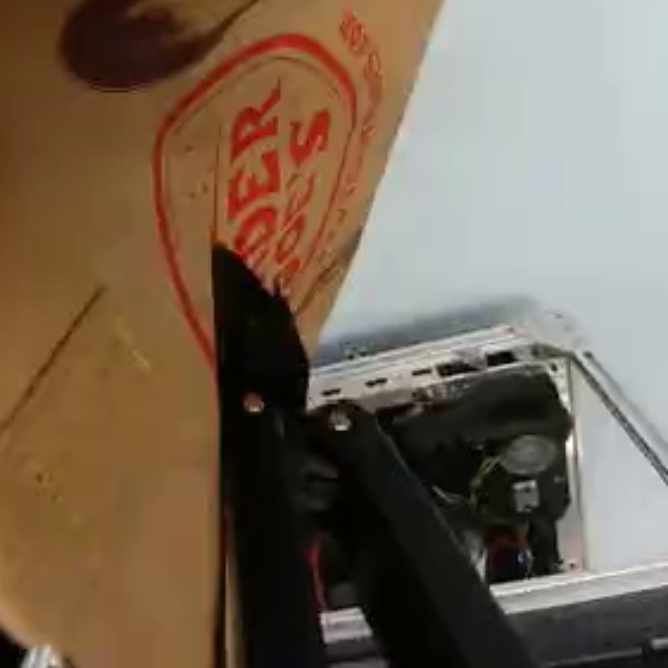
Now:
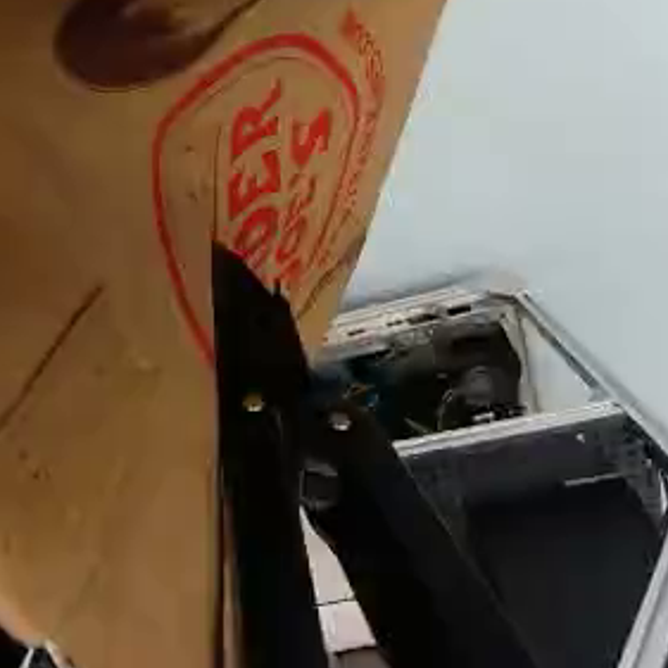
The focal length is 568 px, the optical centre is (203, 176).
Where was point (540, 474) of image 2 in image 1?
[624, 630]
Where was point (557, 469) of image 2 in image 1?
[644, 626]
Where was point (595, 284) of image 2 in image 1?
[648, 309]
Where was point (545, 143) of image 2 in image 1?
[614, 154]
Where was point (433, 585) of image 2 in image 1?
on the gripper
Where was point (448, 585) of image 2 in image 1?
on the gripper
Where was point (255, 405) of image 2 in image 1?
on the gripper
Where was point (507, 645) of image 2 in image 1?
on the gripper
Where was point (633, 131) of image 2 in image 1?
out of view
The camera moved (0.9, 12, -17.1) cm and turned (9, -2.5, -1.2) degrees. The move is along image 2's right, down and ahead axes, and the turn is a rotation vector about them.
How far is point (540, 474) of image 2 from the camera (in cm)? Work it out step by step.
Match in image 1: (624, 630)
Lens distortion: too large to triangulate
Depth by eye ≈ 48.2 cm
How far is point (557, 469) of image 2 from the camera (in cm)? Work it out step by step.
Match in image 1: (644, 626)
Lens distortion: too large to triangulate
Depth by eye ≈ 48.1 cm
